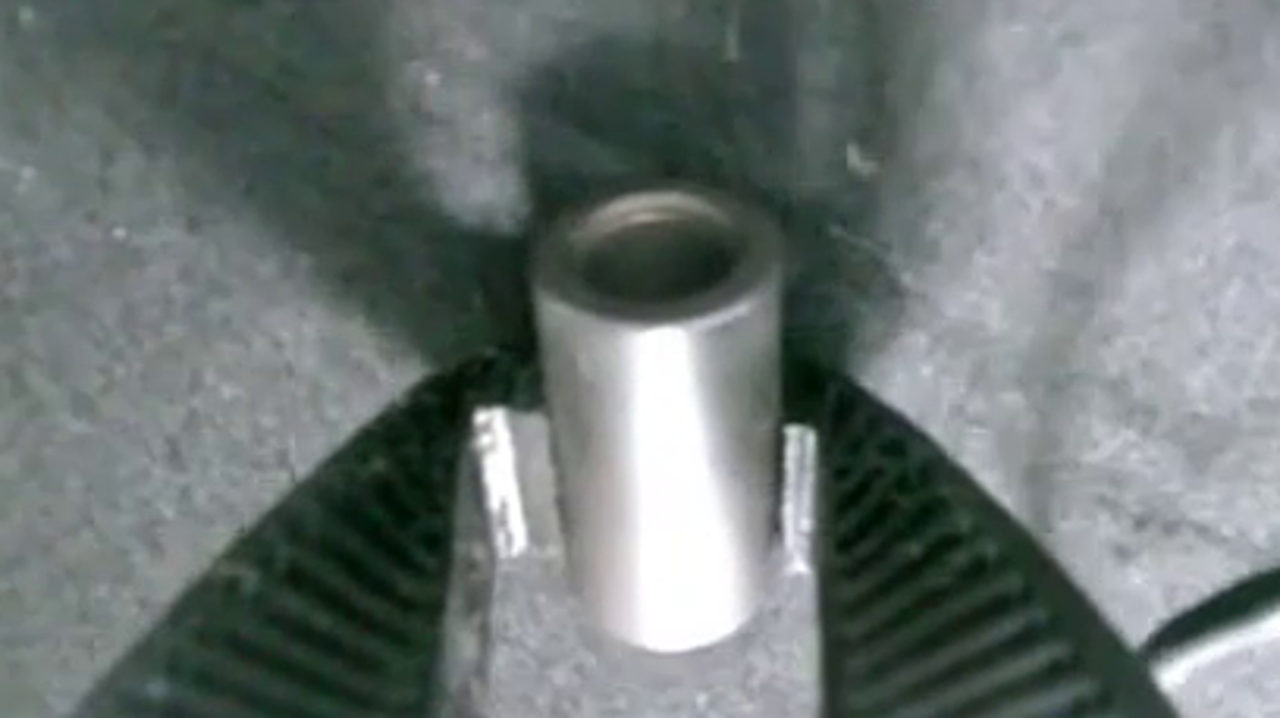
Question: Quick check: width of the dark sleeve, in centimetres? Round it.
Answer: 2

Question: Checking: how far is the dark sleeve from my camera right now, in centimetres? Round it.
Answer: 11

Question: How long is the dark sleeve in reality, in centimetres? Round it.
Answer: 4

